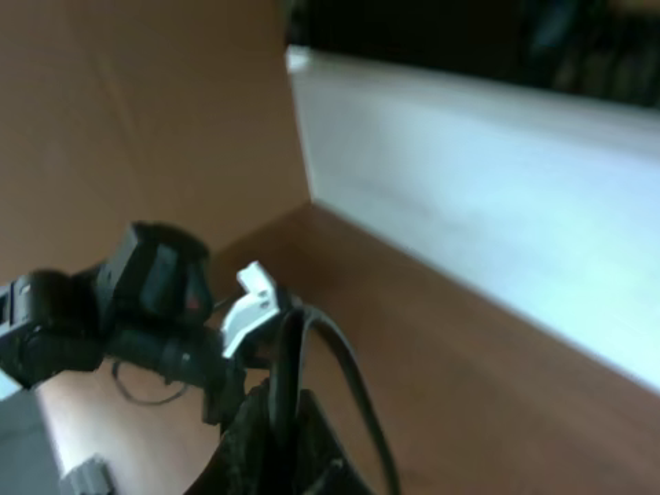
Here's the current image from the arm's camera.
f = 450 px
point column 11, row 464 range from camera:
1580 millimetres
point column 659, row 235 distance from viewpoint:
629 millimetres
sensor-to-point column 213, row 277 distance:
1068 millimetres
less depth (point column 48, row 90 vs point column 465, row 286):
Point column 48, row 90
point column 345, row 138 depth value:
1048 millimetres
